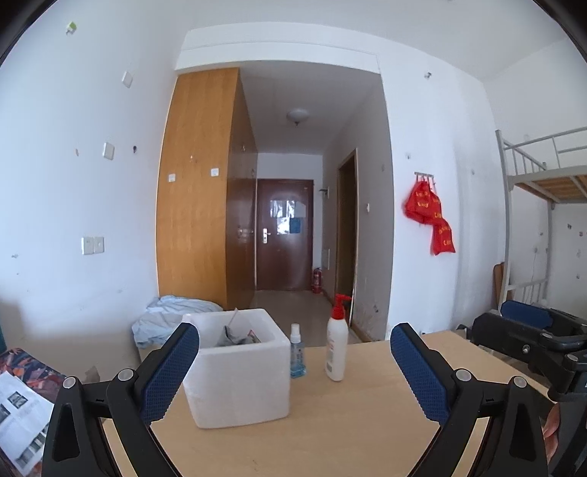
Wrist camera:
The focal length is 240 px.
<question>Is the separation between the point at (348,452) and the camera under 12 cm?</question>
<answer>no</answer>
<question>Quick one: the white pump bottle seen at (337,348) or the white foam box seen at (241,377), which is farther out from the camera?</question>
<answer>white pump bottle</answer>
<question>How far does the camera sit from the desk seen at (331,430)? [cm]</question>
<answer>29.4</answer>
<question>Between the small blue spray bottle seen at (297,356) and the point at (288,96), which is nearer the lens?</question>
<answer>small blue spray bottle seen at (297,356)</answer>
